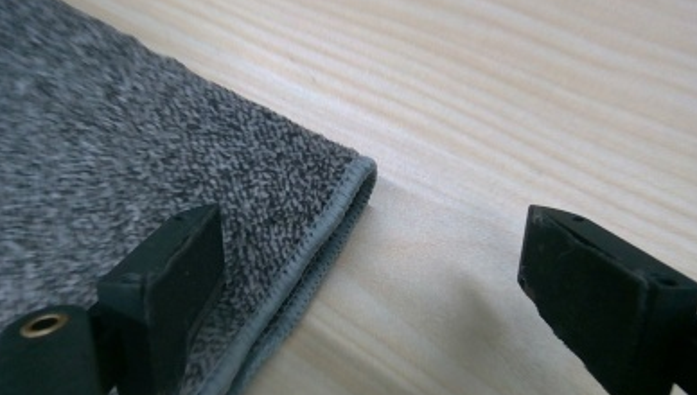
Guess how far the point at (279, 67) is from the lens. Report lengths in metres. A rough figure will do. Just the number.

0.15

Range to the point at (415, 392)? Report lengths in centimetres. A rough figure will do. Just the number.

10

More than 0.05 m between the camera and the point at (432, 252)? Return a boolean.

true

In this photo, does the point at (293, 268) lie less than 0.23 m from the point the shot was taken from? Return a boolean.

true

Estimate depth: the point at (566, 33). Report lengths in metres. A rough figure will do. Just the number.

0.16

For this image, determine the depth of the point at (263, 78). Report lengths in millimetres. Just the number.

146

